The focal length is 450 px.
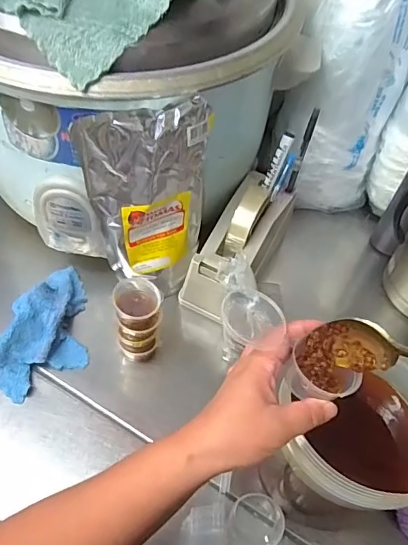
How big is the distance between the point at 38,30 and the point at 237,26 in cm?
20.6

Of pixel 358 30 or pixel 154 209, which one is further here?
pixel 358 30

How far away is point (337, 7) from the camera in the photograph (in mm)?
581

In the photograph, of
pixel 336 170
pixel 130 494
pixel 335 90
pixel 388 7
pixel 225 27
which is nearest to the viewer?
pixel 130 494

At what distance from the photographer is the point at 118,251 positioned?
0.552 m

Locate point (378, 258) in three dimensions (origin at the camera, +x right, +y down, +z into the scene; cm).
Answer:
(26.4, -1.7, 71.4)

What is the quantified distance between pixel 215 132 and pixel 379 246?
1.057 ft

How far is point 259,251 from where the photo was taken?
0.588 m

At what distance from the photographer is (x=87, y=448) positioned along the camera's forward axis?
18.39 inches

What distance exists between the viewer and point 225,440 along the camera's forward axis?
287 mm

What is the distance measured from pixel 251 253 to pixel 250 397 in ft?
0.997

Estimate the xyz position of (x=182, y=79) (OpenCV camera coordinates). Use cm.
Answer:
(-2.2, -17.9, 44.9)

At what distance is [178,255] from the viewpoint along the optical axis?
0.587 m

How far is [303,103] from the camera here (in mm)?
654

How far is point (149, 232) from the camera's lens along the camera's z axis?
1.780 ft

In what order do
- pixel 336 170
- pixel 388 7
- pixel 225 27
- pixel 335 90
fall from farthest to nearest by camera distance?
pixel 336 170 → pixel 335 90 → pixel 388 7 → pixel 225 27

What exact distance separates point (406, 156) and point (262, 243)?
0.232 m

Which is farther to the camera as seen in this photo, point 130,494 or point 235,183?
point 235,183

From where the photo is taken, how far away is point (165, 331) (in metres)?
0.626

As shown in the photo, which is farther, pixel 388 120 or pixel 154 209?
pixel 388 120

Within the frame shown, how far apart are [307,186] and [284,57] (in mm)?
206

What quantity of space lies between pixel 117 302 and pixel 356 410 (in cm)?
27.1

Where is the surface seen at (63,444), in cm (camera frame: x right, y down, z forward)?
(-15.3, 18.7, 46.4)
